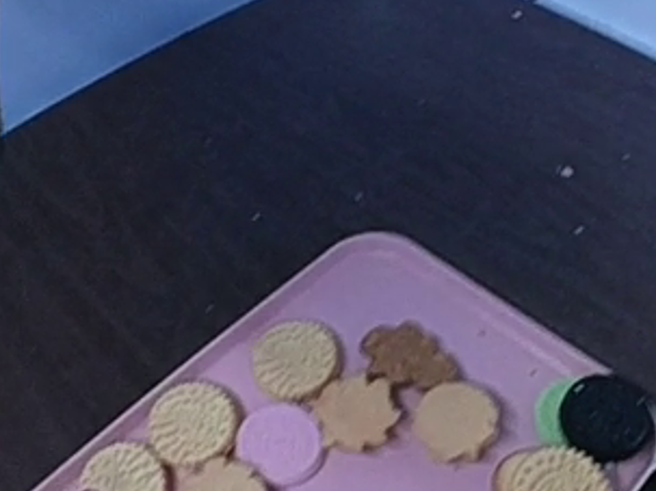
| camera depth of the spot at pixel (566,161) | 48.5 centimetres. |
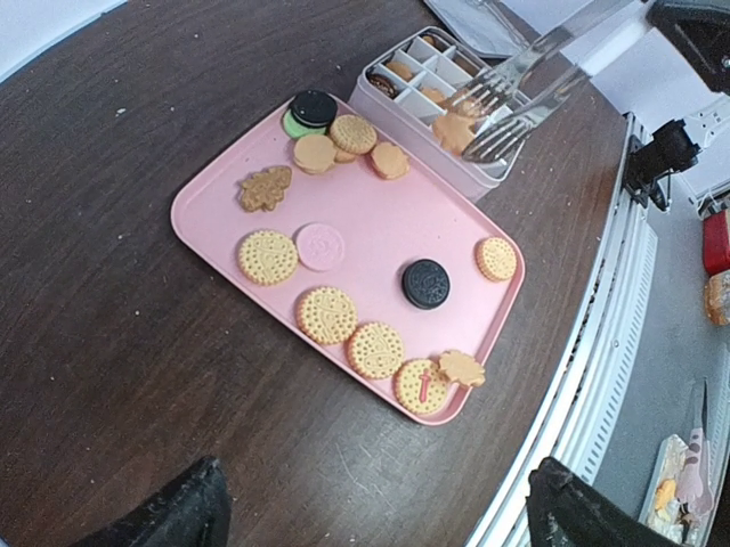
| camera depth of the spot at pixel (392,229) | 36.1 centimetres. |
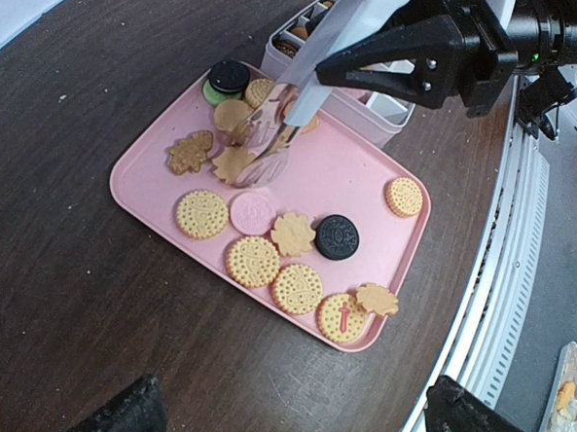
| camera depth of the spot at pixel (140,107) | 32.6 centimetres. |
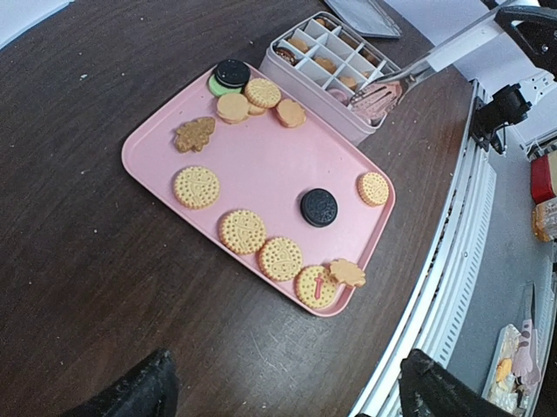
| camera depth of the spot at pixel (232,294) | 29.0 centimetres. |
